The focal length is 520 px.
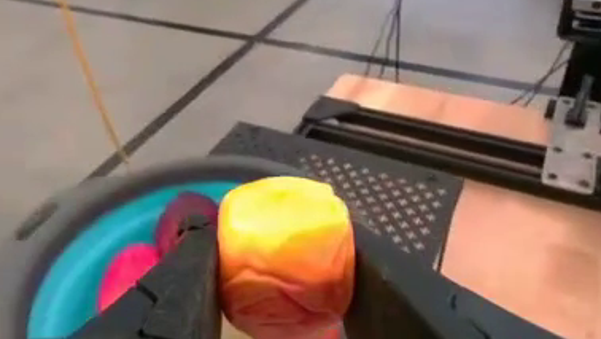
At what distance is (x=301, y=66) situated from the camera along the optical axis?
8.601 feet

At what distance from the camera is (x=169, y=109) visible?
7.778ft

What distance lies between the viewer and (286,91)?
2439 millimetres

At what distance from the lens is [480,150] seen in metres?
0.665

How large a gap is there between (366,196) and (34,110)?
7.980 ft

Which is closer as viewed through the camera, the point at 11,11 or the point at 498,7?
the point at 498,7

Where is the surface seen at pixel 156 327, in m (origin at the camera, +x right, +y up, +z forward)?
(-0.018, -0.019, 0.063)

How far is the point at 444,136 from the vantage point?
68.5 centimetres

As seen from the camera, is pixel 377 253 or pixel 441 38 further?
pixel 441 38

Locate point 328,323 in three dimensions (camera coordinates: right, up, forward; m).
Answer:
(0.005, -0.027, 0.094)

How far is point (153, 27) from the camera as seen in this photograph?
10.022ft

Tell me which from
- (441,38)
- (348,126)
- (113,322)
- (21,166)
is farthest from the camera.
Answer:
(441,38)

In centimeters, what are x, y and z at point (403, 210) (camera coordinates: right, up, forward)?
(7.7, -3.2, 41.2)

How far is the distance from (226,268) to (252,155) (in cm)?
38.5

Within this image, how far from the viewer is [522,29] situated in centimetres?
281.5

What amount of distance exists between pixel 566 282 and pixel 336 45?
7.790ft

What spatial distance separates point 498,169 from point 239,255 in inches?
23.52

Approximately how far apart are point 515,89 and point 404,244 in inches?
86.79

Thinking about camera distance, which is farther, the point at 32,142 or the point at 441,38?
the point at 441,38

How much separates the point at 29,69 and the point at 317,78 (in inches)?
64.38

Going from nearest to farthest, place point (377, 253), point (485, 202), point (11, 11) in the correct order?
1. point (377, 253)
2. point (485, 202)
3. point (11, 11)

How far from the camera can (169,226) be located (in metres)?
0.304

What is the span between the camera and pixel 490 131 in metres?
0.708
